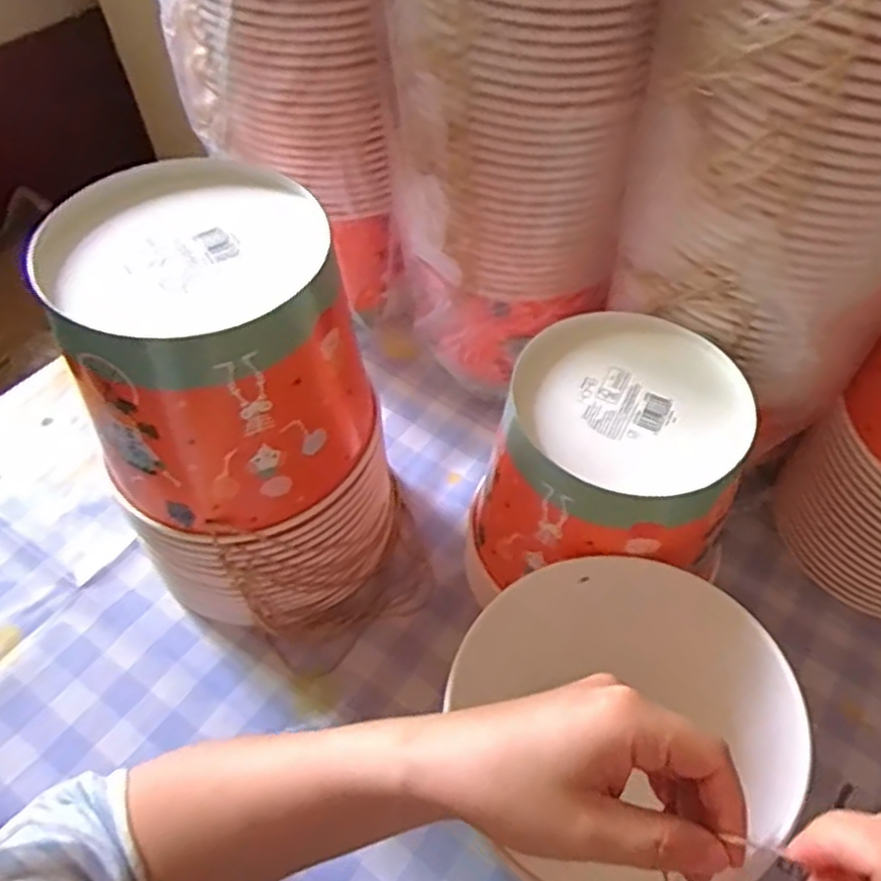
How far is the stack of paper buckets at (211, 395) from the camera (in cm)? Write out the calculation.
Edges: (136, 165), (324, 618)
Real span ≈ 28.9 cm
Span in pixels = √((324 − 136)² + (618 − 165)²) = 490 px
Focal length ≈ 740 px
Distance = focal length × real span ÷ span in pixels = 740 × 28.9 ÷ 490 = 43.6 cm
